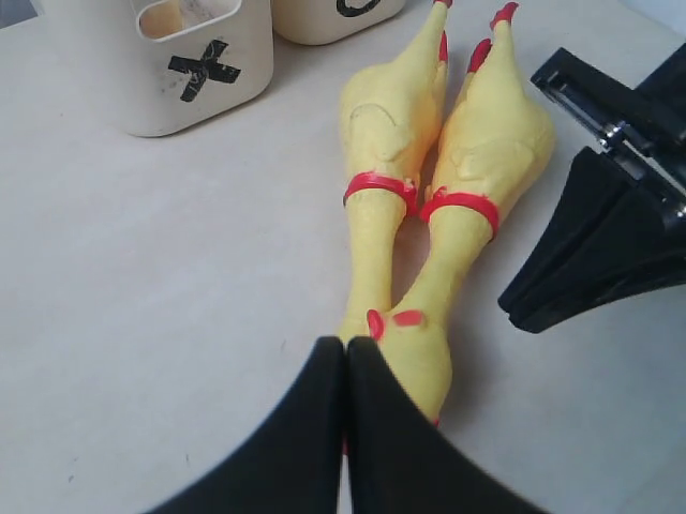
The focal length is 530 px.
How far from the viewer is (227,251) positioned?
38.3 centimetres

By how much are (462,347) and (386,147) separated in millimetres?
138

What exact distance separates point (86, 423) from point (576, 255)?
280 millimetres

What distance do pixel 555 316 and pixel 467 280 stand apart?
151 mm

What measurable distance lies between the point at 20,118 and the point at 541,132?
0.431 meters

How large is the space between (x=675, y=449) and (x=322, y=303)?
224mm

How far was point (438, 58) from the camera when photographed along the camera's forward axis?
39.7 cm

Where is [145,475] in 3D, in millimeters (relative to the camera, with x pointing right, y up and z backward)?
(-108, -134, -293)

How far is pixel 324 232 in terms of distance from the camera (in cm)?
39.4

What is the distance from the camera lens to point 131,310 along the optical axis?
1.163 ft

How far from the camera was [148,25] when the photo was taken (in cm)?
36.8

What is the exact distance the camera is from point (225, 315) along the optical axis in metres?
0.353

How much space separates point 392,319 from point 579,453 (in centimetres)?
13.2

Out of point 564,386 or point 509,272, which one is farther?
point 509,272

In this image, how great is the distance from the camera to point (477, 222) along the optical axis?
1.076 feet

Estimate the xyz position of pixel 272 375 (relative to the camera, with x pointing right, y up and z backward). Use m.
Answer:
(-0.043, -0.088, -0.327)

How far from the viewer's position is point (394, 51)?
1.740 feet

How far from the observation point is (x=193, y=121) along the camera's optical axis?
452 mm

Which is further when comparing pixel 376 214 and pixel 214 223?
pixel 214 223

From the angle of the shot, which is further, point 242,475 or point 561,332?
point 561,332

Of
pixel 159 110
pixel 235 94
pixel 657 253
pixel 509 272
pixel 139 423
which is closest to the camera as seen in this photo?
pixel 657 253

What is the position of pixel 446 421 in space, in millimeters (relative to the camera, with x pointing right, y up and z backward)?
(61, -111, -311)

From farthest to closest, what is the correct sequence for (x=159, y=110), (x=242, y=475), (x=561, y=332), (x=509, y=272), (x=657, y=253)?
(x=159, y=110) > (x=509, y=272) > (x=561, y=332) > (x=657, y=253) > (x=242, y=475)
